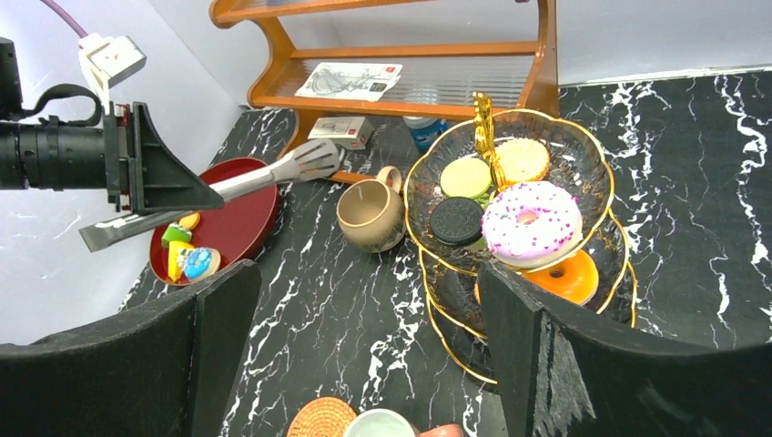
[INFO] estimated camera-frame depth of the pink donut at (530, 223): 11 inches
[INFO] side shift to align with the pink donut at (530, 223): 4 inches right
